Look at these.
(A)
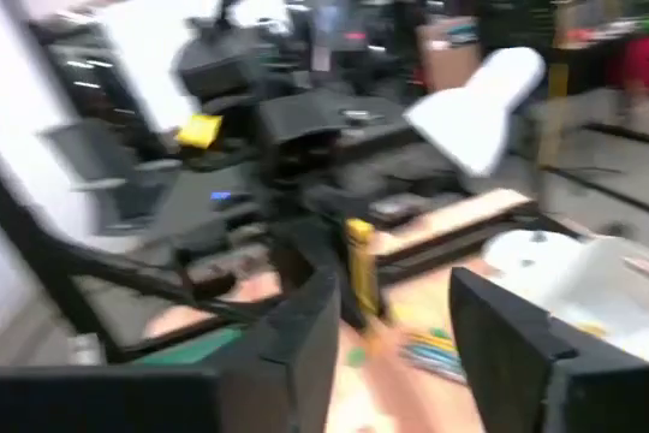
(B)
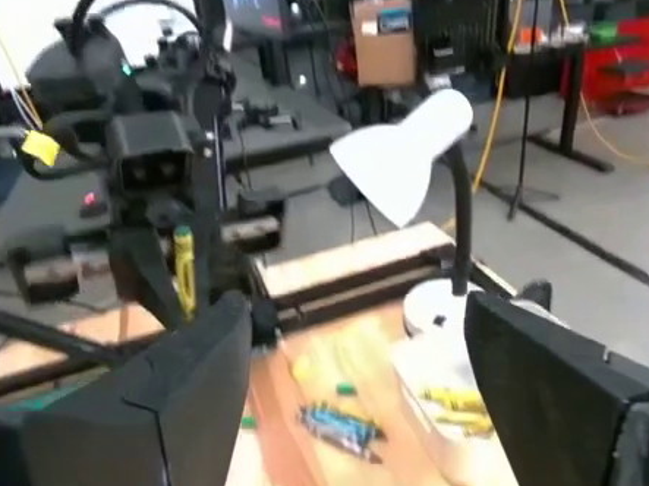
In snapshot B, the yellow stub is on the left.
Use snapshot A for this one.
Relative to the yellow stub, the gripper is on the right.
